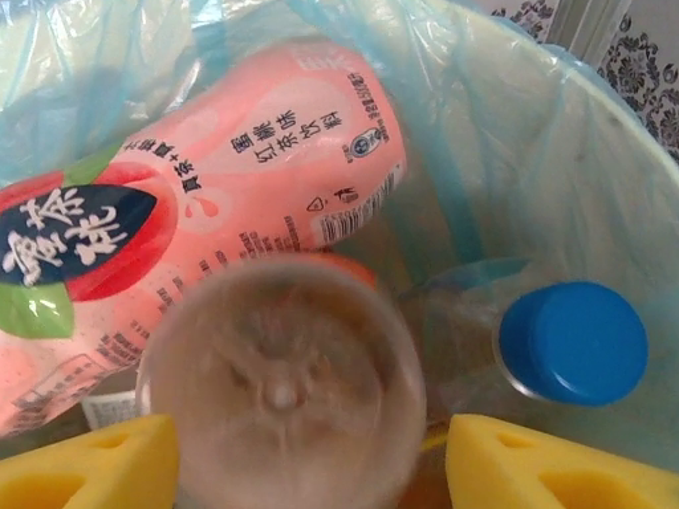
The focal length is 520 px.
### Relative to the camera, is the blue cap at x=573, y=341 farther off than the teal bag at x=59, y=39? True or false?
False.

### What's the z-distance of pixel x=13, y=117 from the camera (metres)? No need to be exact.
About 0.19 m.

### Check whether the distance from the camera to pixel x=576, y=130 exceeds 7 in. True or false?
False.

